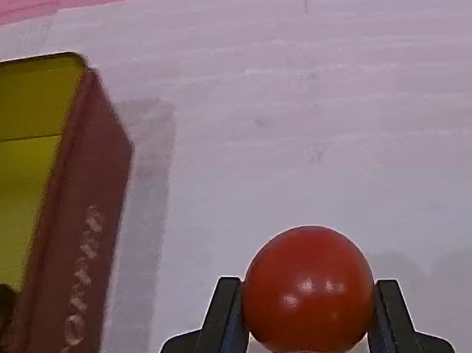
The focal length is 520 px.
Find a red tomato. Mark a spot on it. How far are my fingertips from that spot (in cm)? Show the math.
Where the fingertips would meet: pixel (304, 293), depth ≈ 13.1 cm
Red tomato: pixel (309, 281), depth ≈ 10.3 cm
Ahead = object depth - fingertip depth = 10.3 - 13.1 = -2.8 cm
Right of the fingertips ≈ 0.1 cm
Down from the fingertips ≈ -1.0 cm
Distance = √(ahead² + right² + down²) = √((-2.8)² + 0.1² + (-1.0)²) = 3.0 cm
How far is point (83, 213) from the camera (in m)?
0.162
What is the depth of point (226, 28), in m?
0.259
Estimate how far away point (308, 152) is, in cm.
20.6
